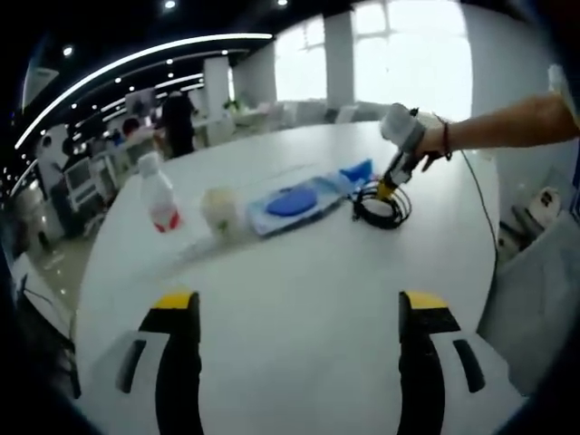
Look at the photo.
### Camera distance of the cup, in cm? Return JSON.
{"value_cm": 26.9}

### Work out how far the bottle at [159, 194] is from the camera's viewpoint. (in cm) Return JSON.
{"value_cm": 21.5}

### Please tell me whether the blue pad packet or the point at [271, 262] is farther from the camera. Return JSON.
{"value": "blue pad packet"}

